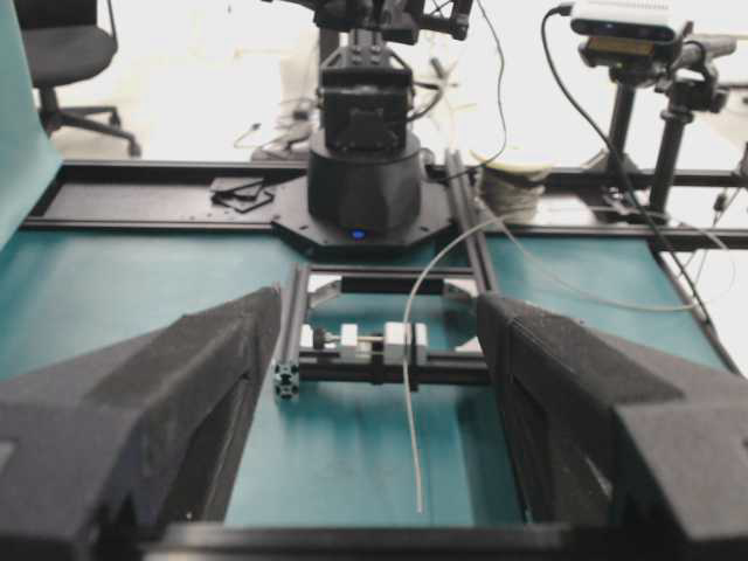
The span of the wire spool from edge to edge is 7.4 centimeters.
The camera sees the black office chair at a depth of 239.4 centimeters.
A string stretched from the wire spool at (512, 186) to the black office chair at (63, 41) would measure 203.4 centimeters.
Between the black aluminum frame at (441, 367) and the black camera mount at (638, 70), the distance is 36.0 centimeters.
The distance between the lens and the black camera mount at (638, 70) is 70.6 centimeters.
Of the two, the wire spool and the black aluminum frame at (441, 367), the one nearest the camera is the black aluminum frame.
